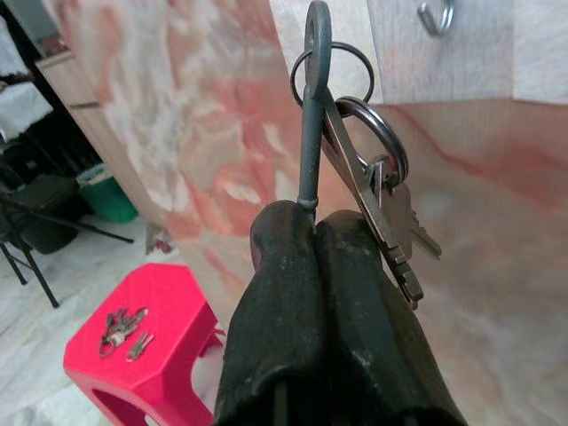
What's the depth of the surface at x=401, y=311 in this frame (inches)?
2.5 in
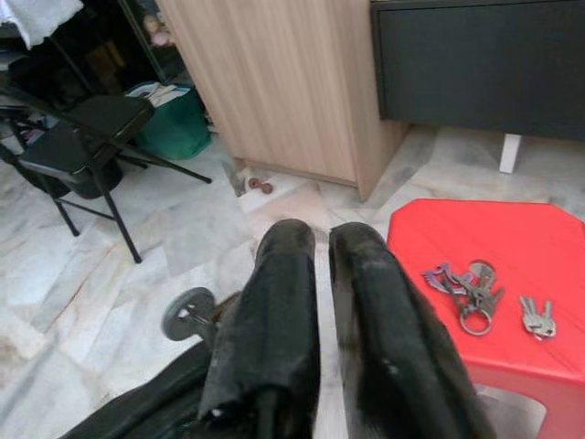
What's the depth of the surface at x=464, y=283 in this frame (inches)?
18.6 in
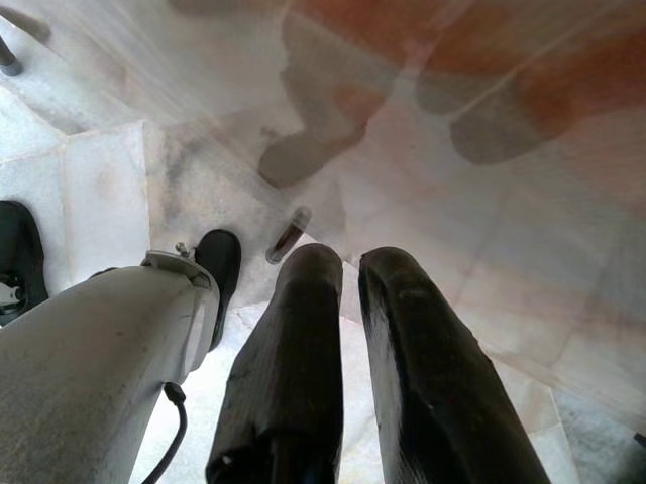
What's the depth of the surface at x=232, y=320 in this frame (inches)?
26.6 in
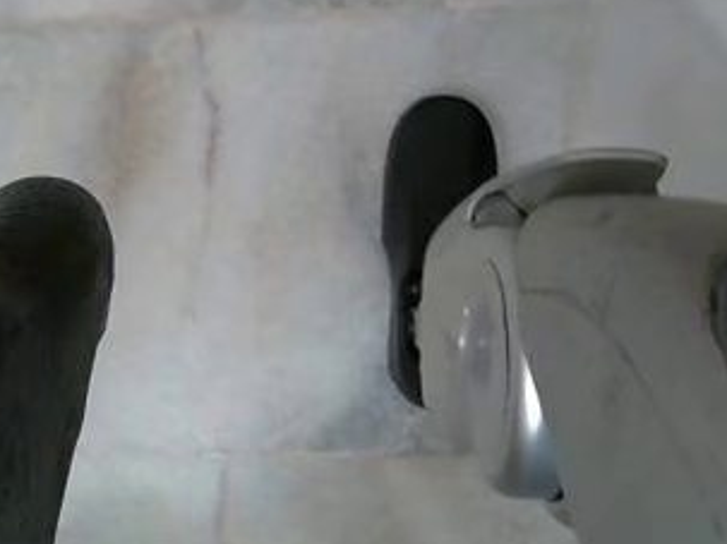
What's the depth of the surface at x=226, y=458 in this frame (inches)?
25.8 in
